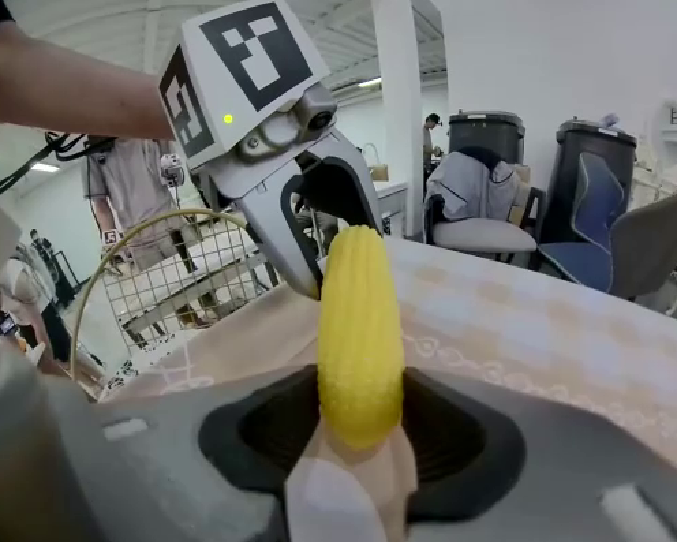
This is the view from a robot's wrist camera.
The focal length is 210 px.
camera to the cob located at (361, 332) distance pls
~0.100 m.
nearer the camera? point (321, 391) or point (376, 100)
Point (321, 391).
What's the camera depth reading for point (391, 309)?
~0.106 m.
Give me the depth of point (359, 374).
~0.090 m.
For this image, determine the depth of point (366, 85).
~3.726 m.
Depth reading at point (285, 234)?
~0.129 m.
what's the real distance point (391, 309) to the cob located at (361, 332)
~0.021 m.
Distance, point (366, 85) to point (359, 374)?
~5.675 m.
